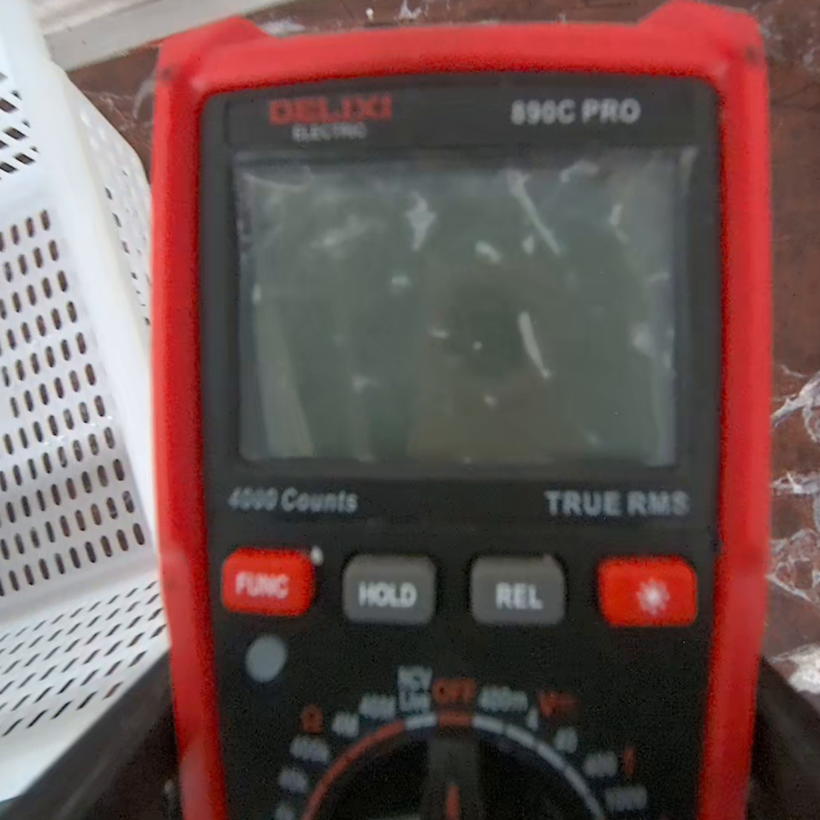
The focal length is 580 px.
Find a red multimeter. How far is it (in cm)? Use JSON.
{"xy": [408, 324], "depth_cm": 7.4}
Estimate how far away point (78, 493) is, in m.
0.294
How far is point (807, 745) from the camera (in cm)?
6.9
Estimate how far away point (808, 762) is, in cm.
6.8
